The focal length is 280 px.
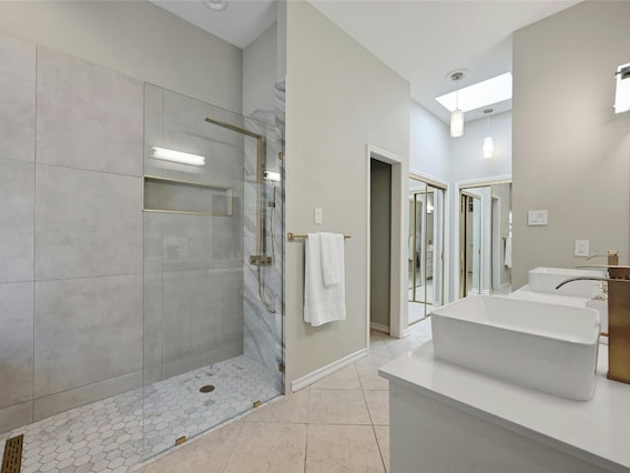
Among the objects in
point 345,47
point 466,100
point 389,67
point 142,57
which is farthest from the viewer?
point 466,100

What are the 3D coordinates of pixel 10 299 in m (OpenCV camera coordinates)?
(-1.77, 0.36, 1.60)

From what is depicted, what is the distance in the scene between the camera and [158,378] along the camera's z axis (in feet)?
6.71

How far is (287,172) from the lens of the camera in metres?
2.06

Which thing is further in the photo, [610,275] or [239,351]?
[239,351]

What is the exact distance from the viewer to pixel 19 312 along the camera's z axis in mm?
1625

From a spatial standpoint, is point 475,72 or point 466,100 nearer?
point 475,72

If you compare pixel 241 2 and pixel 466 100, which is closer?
pixel 241 2

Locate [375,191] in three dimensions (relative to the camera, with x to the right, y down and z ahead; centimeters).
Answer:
(73, -54, 344)

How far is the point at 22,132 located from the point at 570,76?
367cm

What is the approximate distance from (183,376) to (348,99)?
105 inches

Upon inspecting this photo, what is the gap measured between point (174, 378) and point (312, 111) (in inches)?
89.8

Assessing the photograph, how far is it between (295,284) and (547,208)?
2018 mm

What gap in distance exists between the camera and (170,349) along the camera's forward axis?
2058 millimetres

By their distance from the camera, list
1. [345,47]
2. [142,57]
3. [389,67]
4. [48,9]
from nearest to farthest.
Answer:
[48,9], [142,57], [345,47], [389,67]

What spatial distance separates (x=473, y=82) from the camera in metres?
3.17

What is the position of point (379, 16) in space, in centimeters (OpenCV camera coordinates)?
(51, -175, 226)

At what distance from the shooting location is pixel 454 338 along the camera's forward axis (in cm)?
88

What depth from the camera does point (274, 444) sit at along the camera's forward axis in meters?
1.57

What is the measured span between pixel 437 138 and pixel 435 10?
2.01m

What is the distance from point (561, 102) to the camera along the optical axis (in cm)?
216

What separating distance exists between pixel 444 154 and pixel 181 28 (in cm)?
351

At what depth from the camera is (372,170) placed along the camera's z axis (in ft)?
11.4
